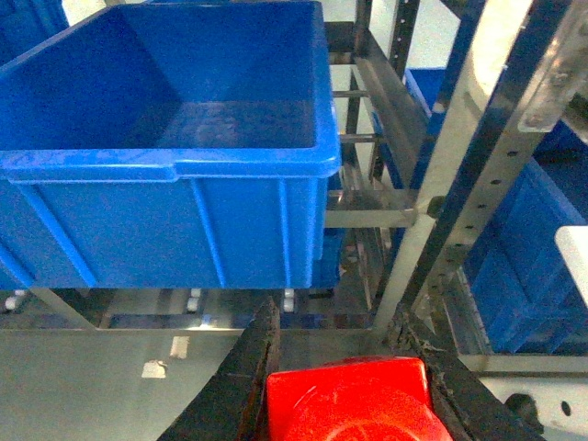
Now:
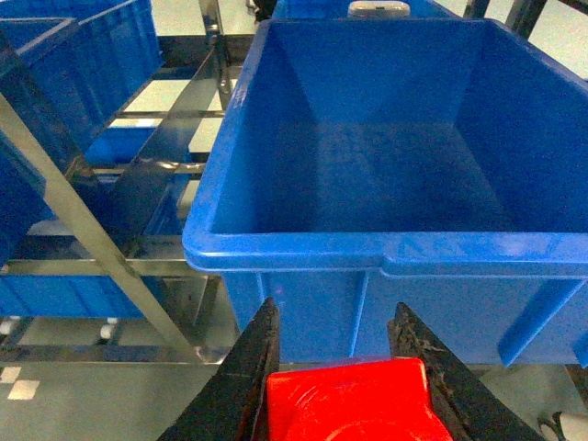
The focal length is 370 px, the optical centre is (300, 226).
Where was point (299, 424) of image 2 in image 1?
on the gripper
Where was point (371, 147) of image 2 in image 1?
[218, 120]
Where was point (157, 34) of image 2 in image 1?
[68, 23]
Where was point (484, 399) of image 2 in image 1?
on the gripper
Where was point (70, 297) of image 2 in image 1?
out of view
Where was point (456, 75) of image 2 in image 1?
[294, 54]
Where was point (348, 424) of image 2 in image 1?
on the gripper
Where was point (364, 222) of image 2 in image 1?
hidden
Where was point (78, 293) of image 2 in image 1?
out of view
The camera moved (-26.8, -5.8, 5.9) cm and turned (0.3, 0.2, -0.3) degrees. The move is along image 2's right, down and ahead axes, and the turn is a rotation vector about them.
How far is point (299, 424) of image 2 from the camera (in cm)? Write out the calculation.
Match in image 1: it moves with the camera, so can't triangulate
Depth by eye ~ 6.5 cm
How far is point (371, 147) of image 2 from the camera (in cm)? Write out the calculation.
Match in image 1: (218, 120)
Lens distortion: small
With the camera's turn undone = (218, 120) rotated by (-0.3, -0.2, 0.3) degrees = (217, 122)
Disparity in x = 217 - 371 = -154 px
Pixels from centre = 217 - 300 = -83 px
Depth = (focal length * move right - pixels from centre * move ahead) / disparity = (370 * (-26.8) - (-83) * 5.9) / (-154) = (-9916 - (-489.7)) / (-154) = -9426.3 / (-154) = 61.2 cm
